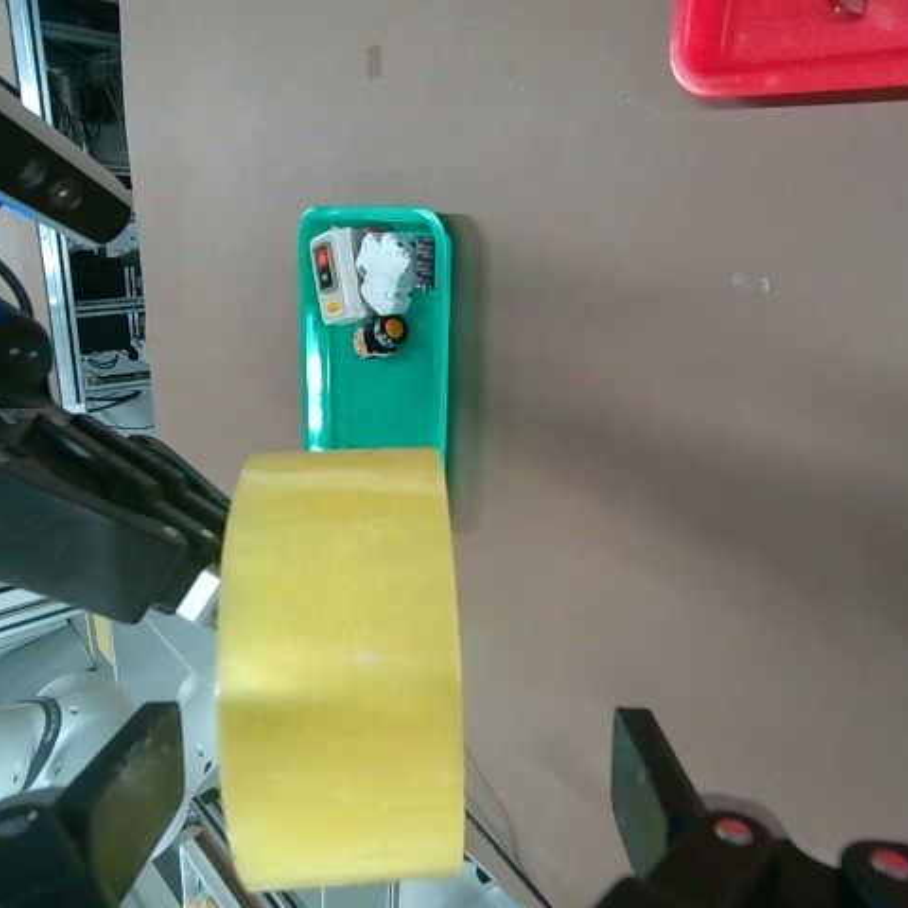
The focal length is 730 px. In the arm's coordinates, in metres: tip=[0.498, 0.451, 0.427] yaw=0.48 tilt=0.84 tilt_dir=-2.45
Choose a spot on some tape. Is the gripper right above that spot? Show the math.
Tape: pixel (347, 663)
Spot straight below the gripper: (404, 723)
Offset right in the picture ~ -0.003 m
Offset up in the picture ~ 0.020 m
Picture right, in the arm's axes = (cos(yaw), sin(yaw)) = (cos(0.48), sin(0.48)) = (0.887, 0.462)
Picture up, in the arm's axes = (-sin(yaw), cos(yaw)) = (-0.462, 0.887)
Move = offset right * picture right + offset up * picture up = -0.003 * (0.887, 0.462) + 0.020 * (-0.462, 0.887) = (-0.012, 0.016) m
Goal = tip + move = (0.498, 0.451) + (-0.012, 0.016) = (0.486, 0.467) m
Distance to move = sqrt((-0.012)**2 + 0.016**2) = 0.02000 m
Lined up (within 0.02 m)? 0.02000 >= 0.02, so no
